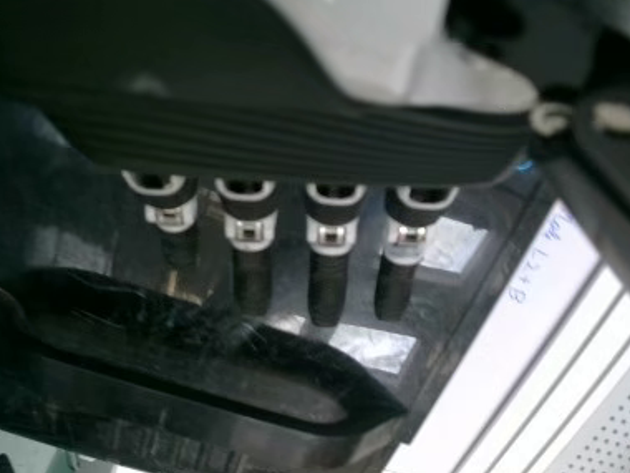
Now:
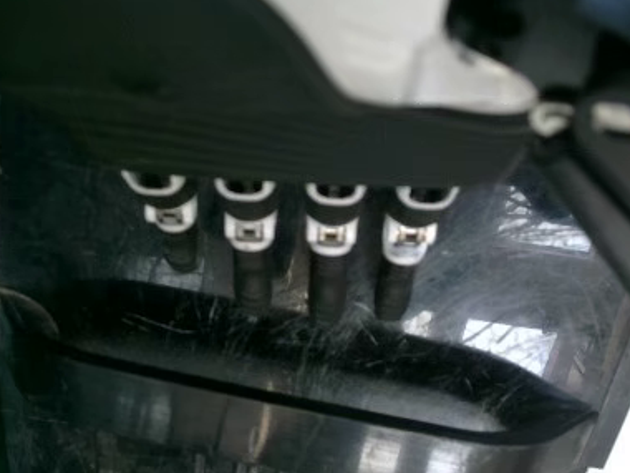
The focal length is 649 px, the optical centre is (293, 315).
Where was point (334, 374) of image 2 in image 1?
[223, 366]
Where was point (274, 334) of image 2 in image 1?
[183, 335]
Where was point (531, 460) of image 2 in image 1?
[351, 443]
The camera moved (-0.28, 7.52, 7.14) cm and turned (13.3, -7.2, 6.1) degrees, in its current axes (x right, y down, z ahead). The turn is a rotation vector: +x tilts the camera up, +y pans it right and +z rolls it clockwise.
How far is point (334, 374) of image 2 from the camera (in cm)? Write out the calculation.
Match in image 1: (223, 366)
Lens distortion: small
Without the rotation = (223, 366) rotated by (-13.3, 7.2, -6.1) degrees = (318, 526)
Shift in y = 526 - 374 = 152 px
Pixels from centre = 526 - 315 = 211 px
Depth = (focal length * move down - pixels from centre * move ahead) / shift = (649 * 7.52 - 211 * 7.14) / 152 = (4880.48 - 1506.54) / 152 = 3373.94 / 152 = 22.2 cm
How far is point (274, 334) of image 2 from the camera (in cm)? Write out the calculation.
Match in image 1: (183, 335)
Lens distortion: small
Without the rotation = (183, 335) rotated by (-13.3, 7.2, -6.1) degrees = (274, 496)
Shift in y = 496 - 334 = 162 px
Pixels from centre = 496 - 315 = 181 px
Depth = (focal length * move down - pixels from centre * move ahead) / shift = (649 * 7.52 - 181 * 7.14) / 162 = (4880.48 - 1292.34) / 162 = 3588.14 / 162 = 22.1 cm
